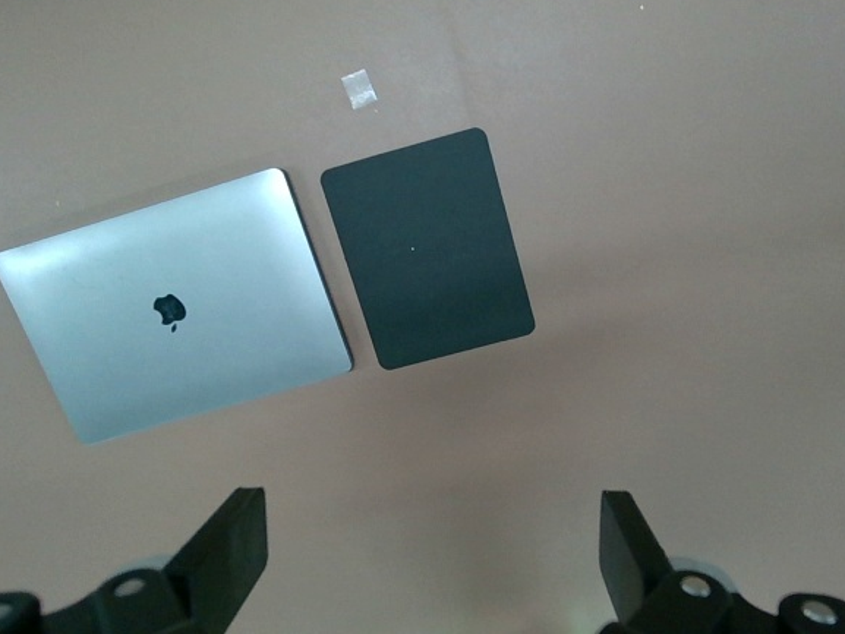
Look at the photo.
**Question:** In the camera on the hand, the small white scrap at (356, 84) is how much up or down from the gripper center line?
**Answer:** 21.7 cm up

**Question:** Report the distance the small white scrap at (356, 84) lies ahead of the fingertips along the gripper's heading.
**Answer:** 37.3 cm

**Question:** Which direction, left or right, aligns the end effector with the small white scrap at (356, 84)?
**Answer:** left

